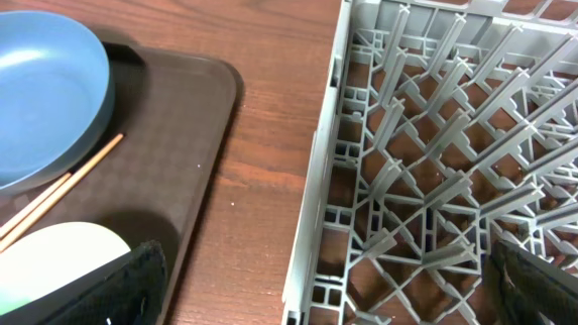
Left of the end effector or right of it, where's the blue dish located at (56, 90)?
left
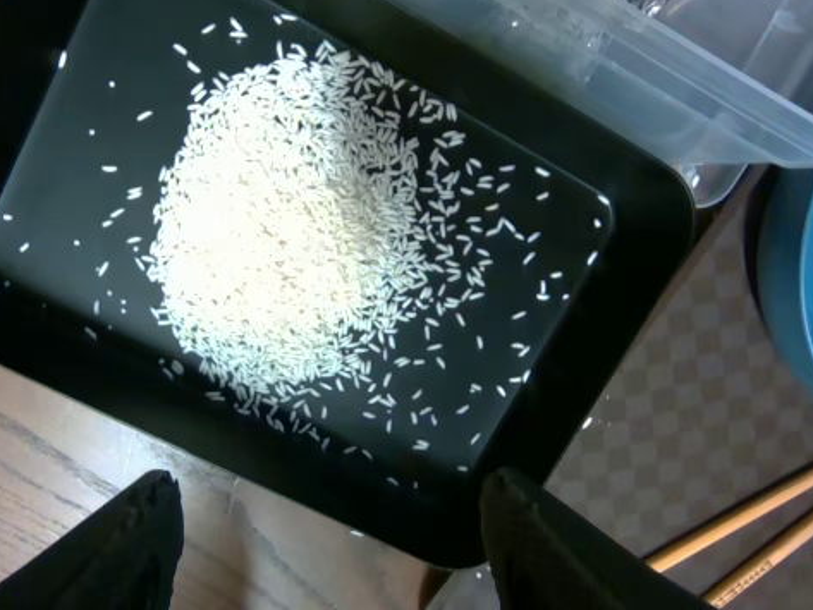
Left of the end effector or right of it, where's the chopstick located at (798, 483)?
right
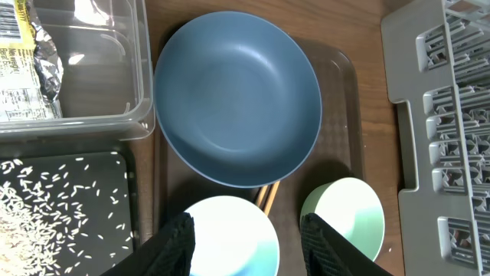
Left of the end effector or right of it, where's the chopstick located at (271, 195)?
right
